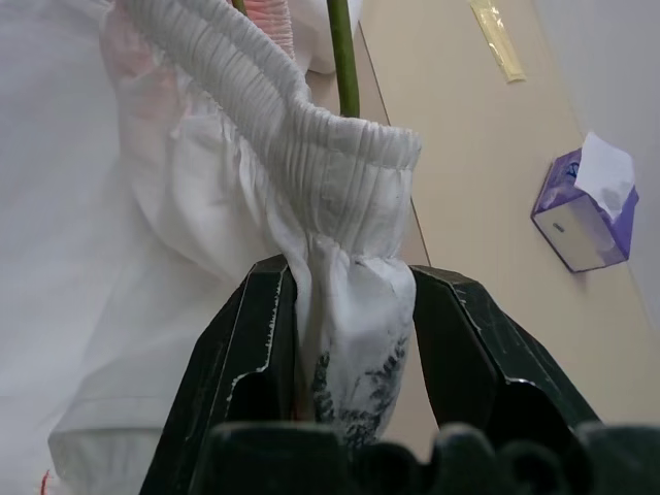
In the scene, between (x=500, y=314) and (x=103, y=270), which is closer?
(x=500, y=314)

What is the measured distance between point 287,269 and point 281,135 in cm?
3.1

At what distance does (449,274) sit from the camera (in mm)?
79

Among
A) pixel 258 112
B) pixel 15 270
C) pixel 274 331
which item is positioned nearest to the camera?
pixel 274 331

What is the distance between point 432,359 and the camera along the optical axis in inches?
2.94

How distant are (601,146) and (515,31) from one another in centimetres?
21.0

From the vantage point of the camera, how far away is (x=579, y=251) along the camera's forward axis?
43.2 cm

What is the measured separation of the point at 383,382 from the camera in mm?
71

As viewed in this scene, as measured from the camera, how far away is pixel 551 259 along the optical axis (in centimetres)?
43.8

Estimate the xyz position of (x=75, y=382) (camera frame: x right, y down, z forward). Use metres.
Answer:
(-0.110, 0.059, 0.176)

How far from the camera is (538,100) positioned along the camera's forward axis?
52.9 cm

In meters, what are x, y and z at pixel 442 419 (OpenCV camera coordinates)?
(0.020, 0.030, 0.072)

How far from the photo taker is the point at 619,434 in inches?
2.14

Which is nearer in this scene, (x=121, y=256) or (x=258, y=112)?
(x=258, y=112)

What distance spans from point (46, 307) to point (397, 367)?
0.175 metres

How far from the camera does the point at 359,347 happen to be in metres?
0.069

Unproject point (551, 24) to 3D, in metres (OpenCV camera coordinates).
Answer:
(0.321, -0.319, 0.580)

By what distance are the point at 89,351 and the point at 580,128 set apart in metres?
0.635

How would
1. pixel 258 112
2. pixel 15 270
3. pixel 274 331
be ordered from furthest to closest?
pixel 15 270
pixel 258 112
pixel 274 331

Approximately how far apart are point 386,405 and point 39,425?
0.539 ft

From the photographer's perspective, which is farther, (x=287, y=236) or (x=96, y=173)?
(x=96, y=173)

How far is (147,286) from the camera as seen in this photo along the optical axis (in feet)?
0.652

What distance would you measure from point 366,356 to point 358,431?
13mm
